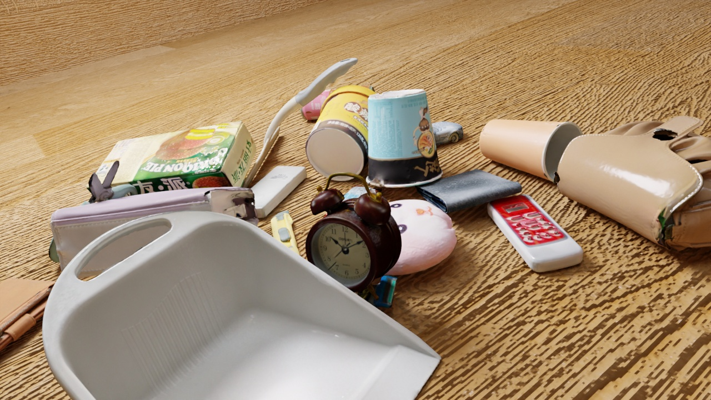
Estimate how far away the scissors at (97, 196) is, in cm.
69.6
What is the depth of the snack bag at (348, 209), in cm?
67.4
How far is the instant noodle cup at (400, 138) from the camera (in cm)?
70.5
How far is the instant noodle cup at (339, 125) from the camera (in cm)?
78.3
